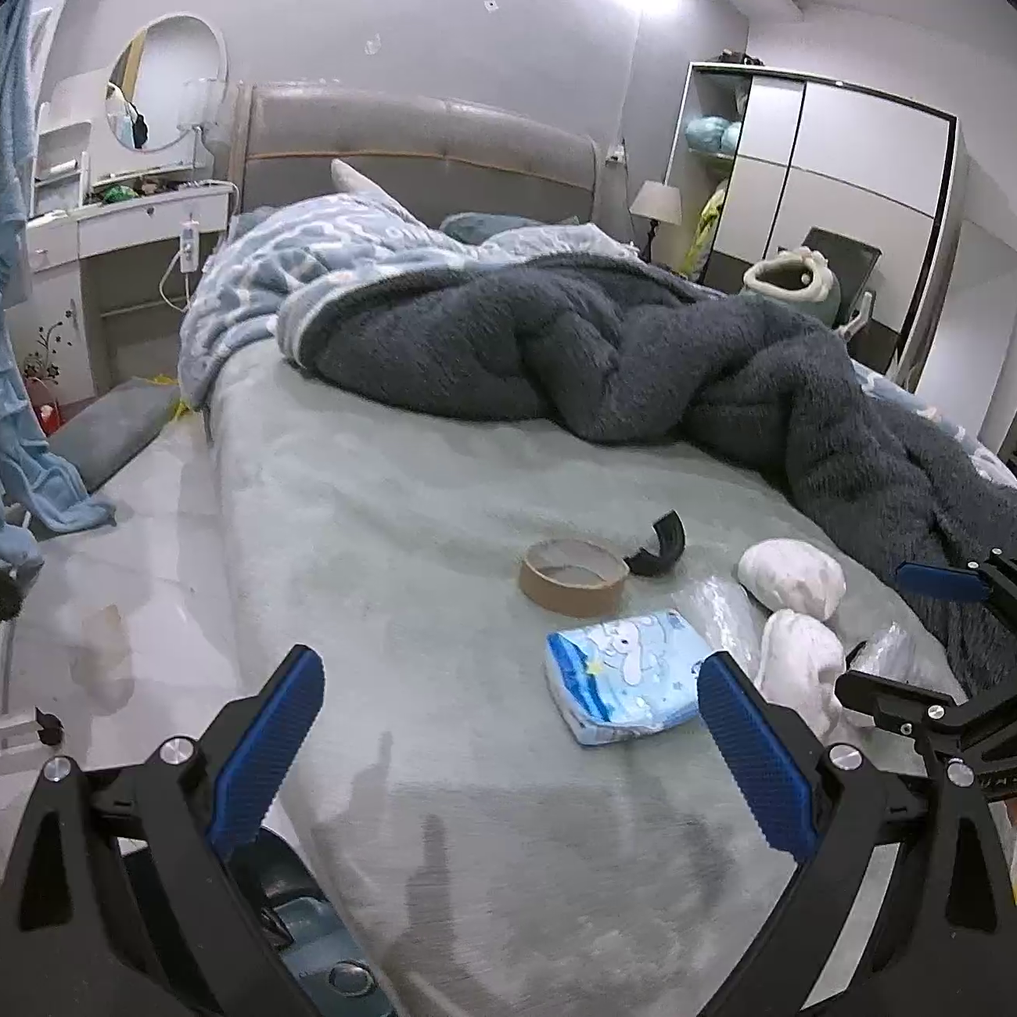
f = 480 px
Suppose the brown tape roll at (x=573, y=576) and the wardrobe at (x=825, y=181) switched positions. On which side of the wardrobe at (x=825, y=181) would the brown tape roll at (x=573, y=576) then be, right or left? right
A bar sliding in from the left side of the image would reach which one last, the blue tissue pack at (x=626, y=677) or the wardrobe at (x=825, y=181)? the wardrobe
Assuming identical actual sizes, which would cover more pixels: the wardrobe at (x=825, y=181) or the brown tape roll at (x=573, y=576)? the brown tape roll
